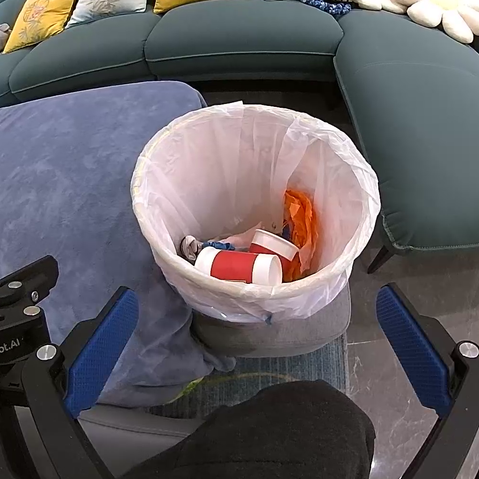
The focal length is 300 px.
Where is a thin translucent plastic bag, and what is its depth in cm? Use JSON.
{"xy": [214, 173], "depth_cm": 43.0}
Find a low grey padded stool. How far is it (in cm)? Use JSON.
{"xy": [125, 436], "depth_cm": 20.7}
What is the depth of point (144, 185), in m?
0.283
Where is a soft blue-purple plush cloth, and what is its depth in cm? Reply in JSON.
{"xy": [32, 180], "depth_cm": 41.7}
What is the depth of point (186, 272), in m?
0.231
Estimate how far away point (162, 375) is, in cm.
31.5
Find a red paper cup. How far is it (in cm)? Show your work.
Pixel: (255, 268)
Opposite edges: (196, 260), (282, 271)
Apparent span = √((282 − 196)² + (271 − 260)²) = 87 px
Real span ≈ 9.9 cm
Depth = focal length × real span / apparent span = 300 × 9.9 / 87 = 34.1 cm
